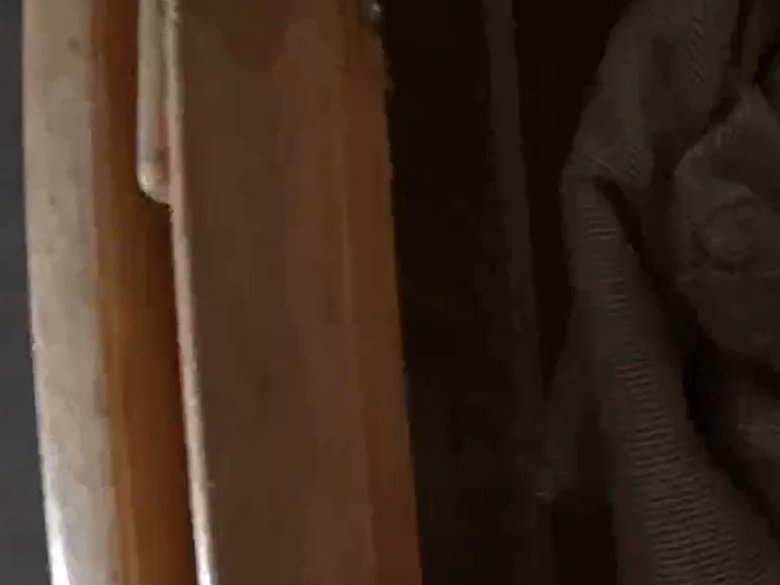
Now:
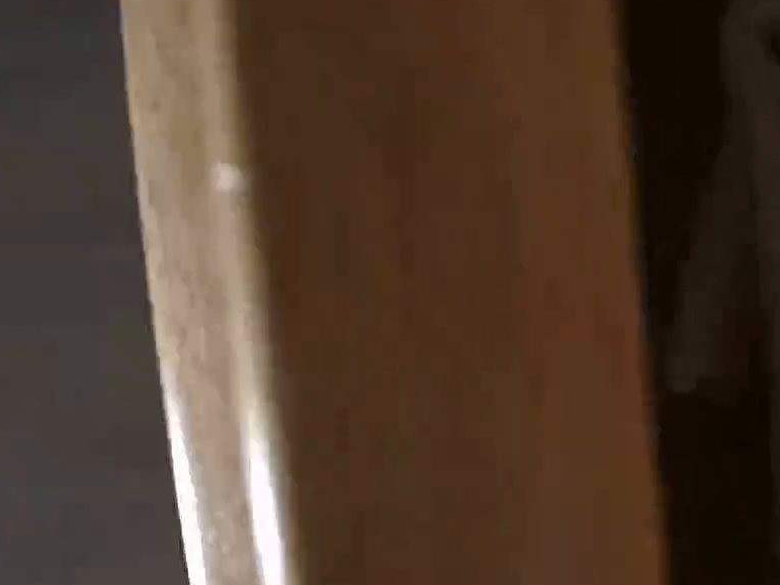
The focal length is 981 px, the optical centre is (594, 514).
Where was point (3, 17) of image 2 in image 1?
[1, 124]
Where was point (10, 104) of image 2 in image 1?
[4, 208]
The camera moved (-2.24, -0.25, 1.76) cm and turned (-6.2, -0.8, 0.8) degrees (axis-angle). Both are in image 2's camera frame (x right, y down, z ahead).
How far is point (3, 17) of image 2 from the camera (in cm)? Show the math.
Same point in image 1: (1, 124)
Lens distortion: too large to triangulate
Depth ≈ 90.3 cm
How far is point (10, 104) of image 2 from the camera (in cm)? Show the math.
Same point in image 1: (4, 208)
Lens distortion: too large to triangulate
Depth ≈ 91.6 cm
